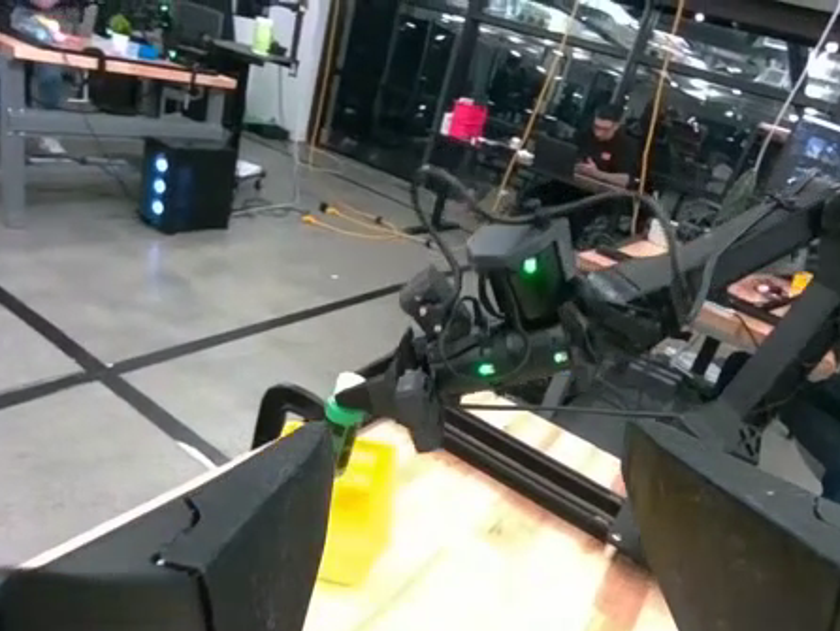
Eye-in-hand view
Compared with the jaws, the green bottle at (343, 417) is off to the left.
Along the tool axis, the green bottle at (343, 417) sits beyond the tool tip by 39.6 cm.
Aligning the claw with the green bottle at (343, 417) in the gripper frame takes 9.2 cm left and 19.2 cm down.
